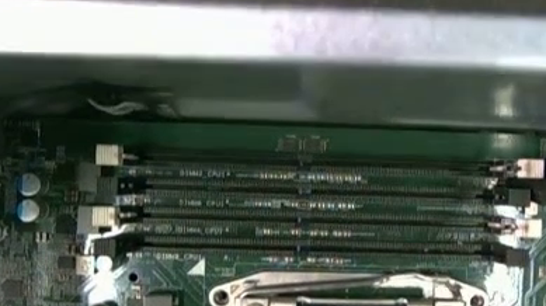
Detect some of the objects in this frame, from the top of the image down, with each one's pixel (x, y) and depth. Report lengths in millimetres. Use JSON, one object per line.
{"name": "black memory slot", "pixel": [153, 157], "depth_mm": 199}
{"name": "silver capacitor", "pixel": [28, 184], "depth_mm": 191}
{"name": "silver capacitor", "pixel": [28, 209], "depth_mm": 190}
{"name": "black memory slot", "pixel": [355, 232], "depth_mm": 203}

